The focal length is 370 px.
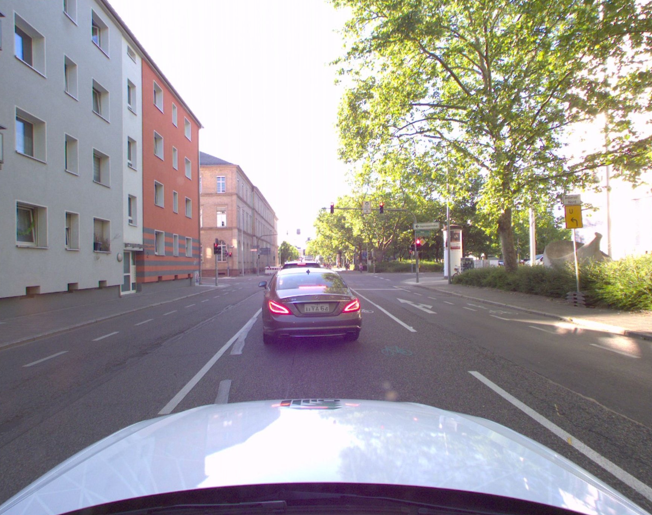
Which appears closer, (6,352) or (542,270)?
(6,352)

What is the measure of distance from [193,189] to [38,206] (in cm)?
1579

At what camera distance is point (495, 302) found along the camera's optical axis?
13.9 meters

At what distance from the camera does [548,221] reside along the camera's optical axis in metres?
19.1

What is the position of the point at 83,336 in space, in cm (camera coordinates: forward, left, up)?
(812, 565, -180)

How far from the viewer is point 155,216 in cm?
1971

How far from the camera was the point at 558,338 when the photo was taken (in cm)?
749

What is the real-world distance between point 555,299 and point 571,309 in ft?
7.99

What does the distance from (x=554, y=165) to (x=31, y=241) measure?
2199 cm

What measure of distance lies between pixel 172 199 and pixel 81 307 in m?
10.9

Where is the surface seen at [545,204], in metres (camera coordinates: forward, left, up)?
(22.77, -13.00, 3.15)

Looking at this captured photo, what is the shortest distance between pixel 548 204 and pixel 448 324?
13.6 metres

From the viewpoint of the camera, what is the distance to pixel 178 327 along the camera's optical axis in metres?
9.18

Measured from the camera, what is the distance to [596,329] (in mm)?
8719

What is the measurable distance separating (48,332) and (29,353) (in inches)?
88.7

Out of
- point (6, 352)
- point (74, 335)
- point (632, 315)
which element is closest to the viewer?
point (6, 352)

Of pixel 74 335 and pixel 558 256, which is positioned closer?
pixel 74 335

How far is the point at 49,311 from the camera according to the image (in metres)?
11.4

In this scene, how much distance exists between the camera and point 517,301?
13.7m

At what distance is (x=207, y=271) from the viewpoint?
1741 inches

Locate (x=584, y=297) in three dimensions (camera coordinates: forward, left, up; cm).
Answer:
(1174, -785, -120)

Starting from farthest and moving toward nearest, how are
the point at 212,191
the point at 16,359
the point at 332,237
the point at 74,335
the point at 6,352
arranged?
1. the point at 332,237
2. the point at 212,191
3. the point at 74,335
4. the point at 6,352
5. the point at 16,359

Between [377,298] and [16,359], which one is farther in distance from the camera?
[377,298]
